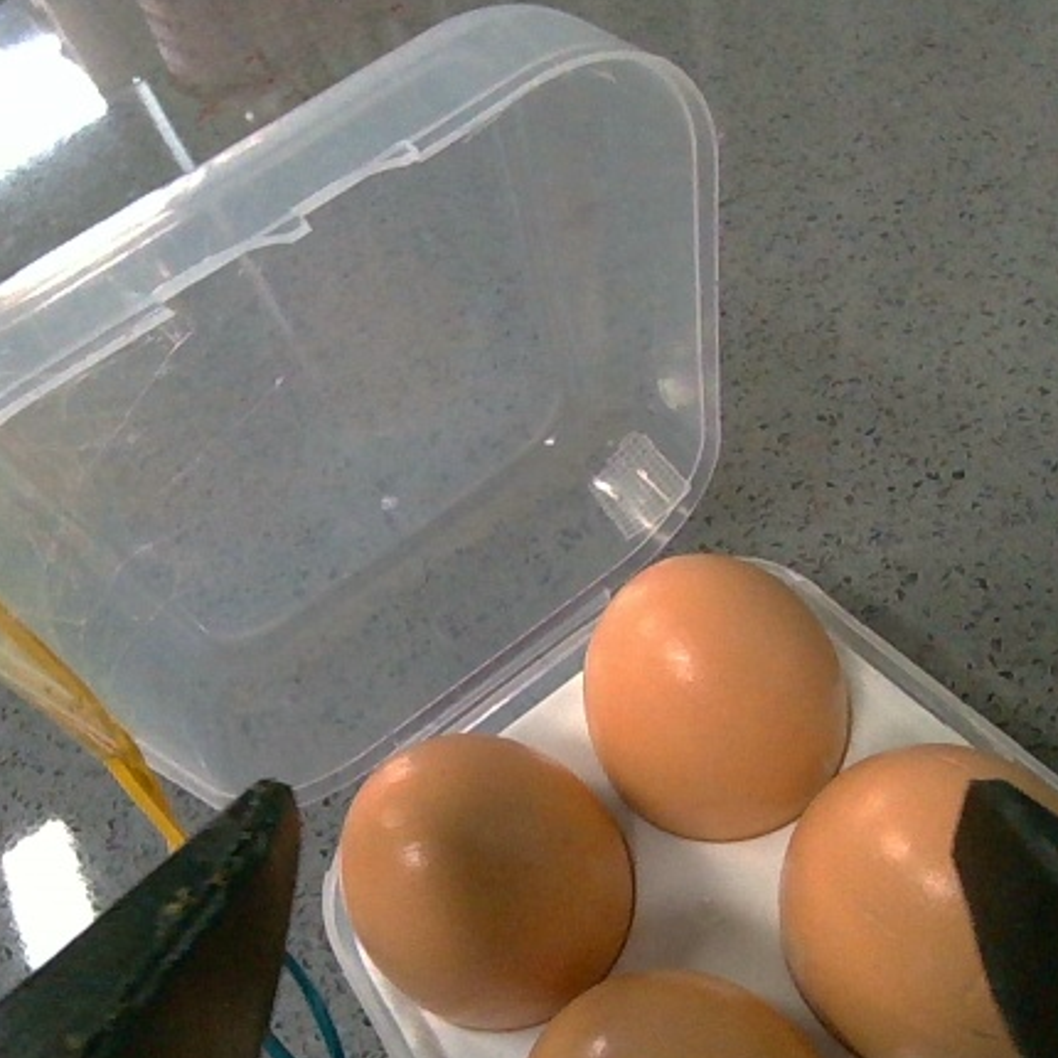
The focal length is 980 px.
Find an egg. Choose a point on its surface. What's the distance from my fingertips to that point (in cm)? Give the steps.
Where the fingertips would meet: at (608, 808), depth ~ 10.0 cm
Egg: at (483, 859), depth ~ 12.8 cm
Forward = object depth - fingertip depth = 12.8 - 10.0 = 2.8 cm
Right of the fingertips ~ -1.4 cm
Down from the fingertips ~ 1.3 cm
Straight-line distance = sqrt(forward**2 + right**2 + down**2) = sqrt(2.8**2 + (-1.4)**2 + 1.3**2) = 3.4 cm
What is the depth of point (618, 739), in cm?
14.3
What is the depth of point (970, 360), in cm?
23.7
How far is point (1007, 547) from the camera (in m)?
0.203
